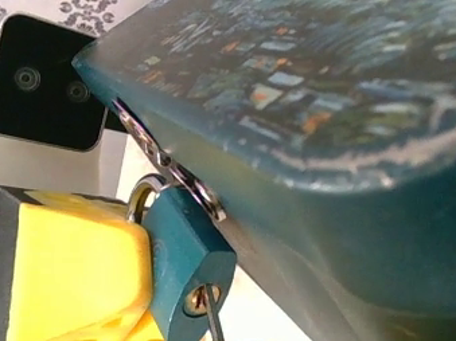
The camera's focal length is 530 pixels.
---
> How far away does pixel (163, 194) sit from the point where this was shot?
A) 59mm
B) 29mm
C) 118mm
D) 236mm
C) 118mm
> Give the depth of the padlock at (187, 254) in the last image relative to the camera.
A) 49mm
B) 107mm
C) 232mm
B) 107mm
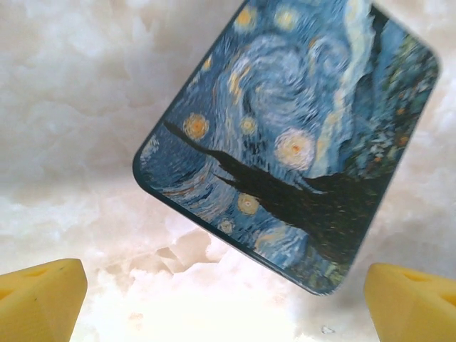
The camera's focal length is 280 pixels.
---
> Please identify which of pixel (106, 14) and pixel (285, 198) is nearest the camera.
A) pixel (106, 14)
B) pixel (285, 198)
B) pixel (285, 198)
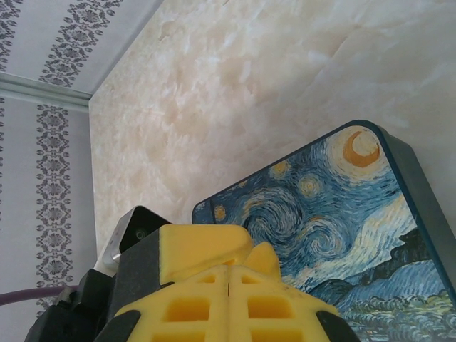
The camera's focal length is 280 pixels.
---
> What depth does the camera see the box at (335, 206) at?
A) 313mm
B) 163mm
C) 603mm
B) 163mm
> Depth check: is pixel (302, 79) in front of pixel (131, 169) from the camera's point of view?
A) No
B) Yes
B) Yes
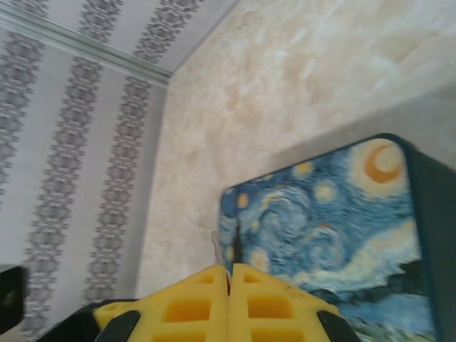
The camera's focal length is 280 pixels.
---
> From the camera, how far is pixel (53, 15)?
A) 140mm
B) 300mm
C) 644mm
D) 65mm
C) 644mm
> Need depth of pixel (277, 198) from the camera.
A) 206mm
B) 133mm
A) 206mm
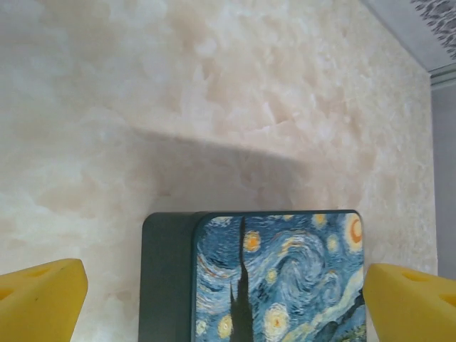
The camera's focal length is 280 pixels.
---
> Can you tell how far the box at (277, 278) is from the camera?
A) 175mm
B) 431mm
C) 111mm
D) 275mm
A) 175mm
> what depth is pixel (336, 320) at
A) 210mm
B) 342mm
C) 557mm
A) 210mm
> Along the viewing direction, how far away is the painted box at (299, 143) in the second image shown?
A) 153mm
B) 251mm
A) 153mm
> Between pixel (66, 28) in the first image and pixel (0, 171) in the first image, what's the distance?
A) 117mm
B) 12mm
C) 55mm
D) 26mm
C) 55mm
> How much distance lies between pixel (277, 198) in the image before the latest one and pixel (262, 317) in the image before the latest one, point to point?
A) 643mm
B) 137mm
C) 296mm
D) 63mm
B) 137mm
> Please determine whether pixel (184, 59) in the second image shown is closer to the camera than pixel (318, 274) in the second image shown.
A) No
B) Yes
A) No
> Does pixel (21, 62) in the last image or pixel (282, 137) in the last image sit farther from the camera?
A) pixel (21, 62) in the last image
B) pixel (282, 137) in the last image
B) pixel (282, 137) in the last image
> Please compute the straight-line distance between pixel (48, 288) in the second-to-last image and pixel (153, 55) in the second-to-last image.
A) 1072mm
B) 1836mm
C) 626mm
C) 626mm
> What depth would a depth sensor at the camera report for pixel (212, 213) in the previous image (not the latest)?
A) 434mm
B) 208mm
A) 434mm
